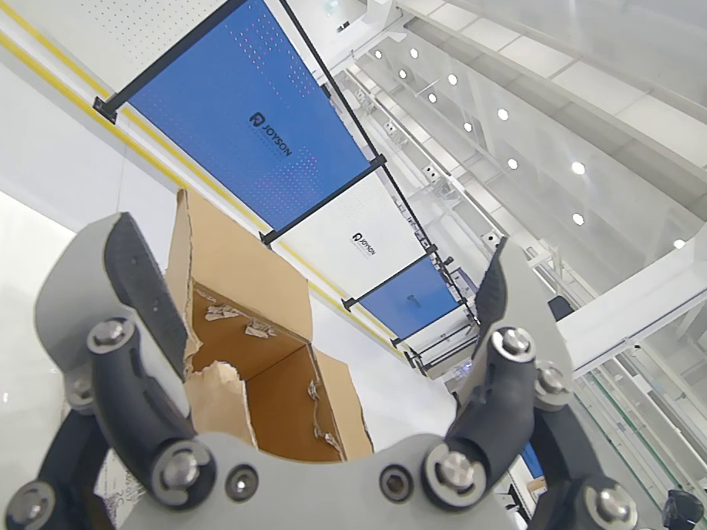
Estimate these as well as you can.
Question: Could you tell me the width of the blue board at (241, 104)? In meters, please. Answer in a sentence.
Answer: The blue board at (241, 104) is roughly 0.91 m across.

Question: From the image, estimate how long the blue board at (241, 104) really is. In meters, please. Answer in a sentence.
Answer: In real life, the blue board at (241, 104) is about 1.39 m long.

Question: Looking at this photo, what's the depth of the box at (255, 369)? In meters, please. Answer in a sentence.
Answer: The box at (255, 369) has a depth from the camera of 0.62 m.

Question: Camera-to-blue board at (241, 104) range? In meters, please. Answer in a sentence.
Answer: In camera coordinates, the blue board at (241, 104) has a depth of 2.23 m.

